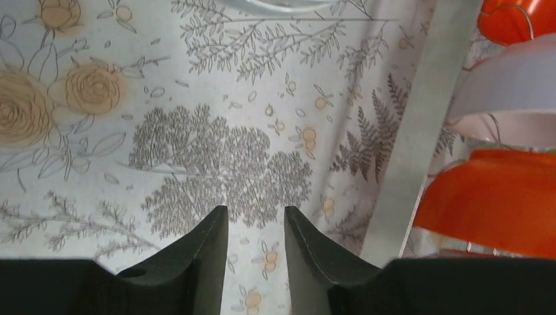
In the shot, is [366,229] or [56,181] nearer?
[56,181]

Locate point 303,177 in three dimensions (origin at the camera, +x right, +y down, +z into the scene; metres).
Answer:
(0.019, 0.015, 0.247)

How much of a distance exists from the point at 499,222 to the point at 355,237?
117 mm

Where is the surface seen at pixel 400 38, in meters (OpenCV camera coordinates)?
(0.096, -0.093, 0.262)

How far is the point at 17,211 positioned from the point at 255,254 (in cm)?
15.0

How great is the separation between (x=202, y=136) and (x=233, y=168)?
31mm

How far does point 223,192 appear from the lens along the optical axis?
0.219 meters

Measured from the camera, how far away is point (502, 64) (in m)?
0.200

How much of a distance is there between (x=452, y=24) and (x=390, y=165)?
3.53 inches

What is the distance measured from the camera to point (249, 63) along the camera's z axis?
0.689 ft

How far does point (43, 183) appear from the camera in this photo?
0.557 feet

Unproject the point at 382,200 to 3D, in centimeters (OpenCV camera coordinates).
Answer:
(6.7, 2.8, 21.5)

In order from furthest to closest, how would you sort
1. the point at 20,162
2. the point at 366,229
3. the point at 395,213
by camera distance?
1. the point at 366,229
2. the point at 395,213
3. the point at 20,162

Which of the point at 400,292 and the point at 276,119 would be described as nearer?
the point at 400,292

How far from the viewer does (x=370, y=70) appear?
0.255 m

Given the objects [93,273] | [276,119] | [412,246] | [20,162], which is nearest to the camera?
[93,273]

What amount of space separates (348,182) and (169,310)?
23.0cm

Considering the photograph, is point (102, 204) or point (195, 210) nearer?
point (102, 204)

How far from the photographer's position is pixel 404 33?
264mm

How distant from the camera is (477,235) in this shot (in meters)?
0.188

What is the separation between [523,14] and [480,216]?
0.153 metres

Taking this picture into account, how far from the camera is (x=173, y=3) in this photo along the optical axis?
0.183m

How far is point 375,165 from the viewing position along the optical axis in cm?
27.7
